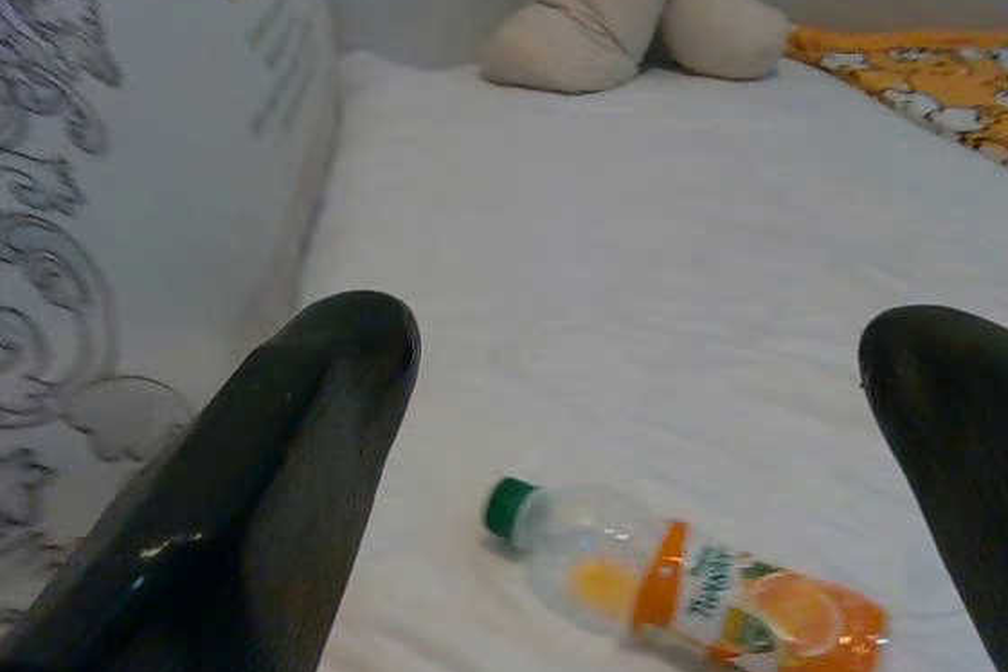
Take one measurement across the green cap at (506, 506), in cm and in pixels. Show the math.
Real size ≈ 2.7 cm
Endpoints: (493, 531), (520, 480)
Size in the image = √((520 - 493)² + (531 - 480)²) = 58 px
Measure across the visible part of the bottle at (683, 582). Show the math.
Real size ≈ 5.0 cm
Endpoints: (658, 643), (703, 535)
Size in the image = √((703 - 658)² + (643 - 535)²) = 117 px
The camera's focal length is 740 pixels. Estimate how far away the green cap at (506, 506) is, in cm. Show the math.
Distance = focal length × real size / size in the image = 740 × 2.7 / 58 = 34.4 cm
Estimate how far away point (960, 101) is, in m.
1.024
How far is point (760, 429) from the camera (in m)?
0.462
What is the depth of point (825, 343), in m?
0.544
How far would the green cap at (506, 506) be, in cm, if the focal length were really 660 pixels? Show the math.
Distance = focal length × real size / size in the image = 660 × 2.7 / 58 = 30.7 cm
